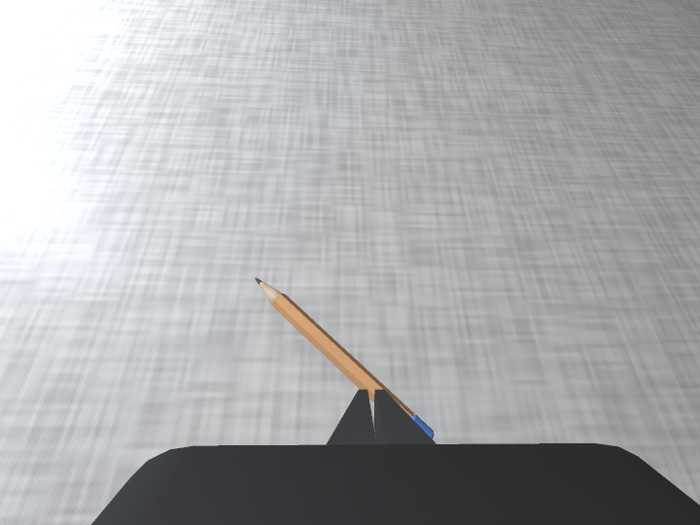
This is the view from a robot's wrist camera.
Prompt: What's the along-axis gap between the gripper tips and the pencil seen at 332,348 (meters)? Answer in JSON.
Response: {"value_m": 0.043}

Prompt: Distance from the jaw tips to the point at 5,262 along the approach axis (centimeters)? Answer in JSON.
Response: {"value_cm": 7.2}

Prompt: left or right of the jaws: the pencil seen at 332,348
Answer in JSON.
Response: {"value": "left"}

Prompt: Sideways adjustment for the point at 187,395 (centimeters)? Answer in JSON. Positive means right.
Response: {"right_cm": -8.2}

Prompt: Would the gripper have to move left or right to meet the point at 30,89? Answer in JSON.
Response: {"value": "left"}

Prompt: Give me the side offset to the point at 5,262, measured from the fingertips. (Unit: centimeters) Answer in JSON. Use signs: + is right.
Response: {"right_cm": -19.4}

